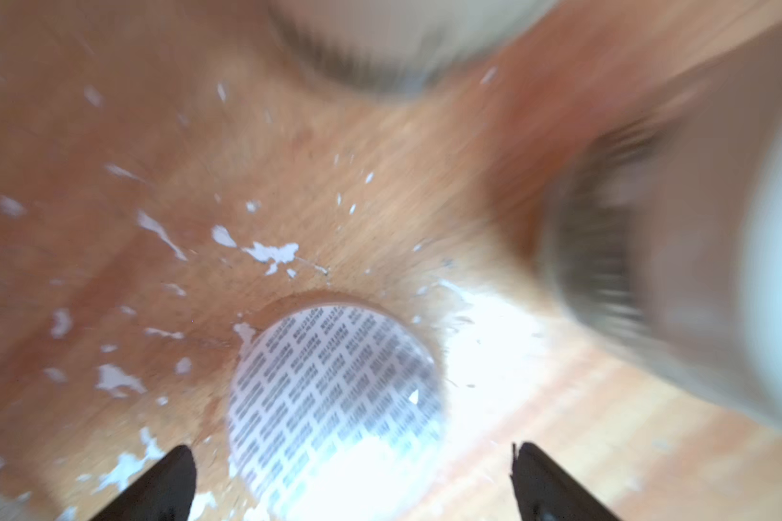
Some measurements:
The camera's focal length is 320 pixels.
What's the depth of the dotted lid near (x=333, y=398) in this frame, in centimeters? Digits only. 12.3
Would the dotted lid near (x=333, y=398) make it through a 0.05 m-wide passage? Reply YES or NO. NO
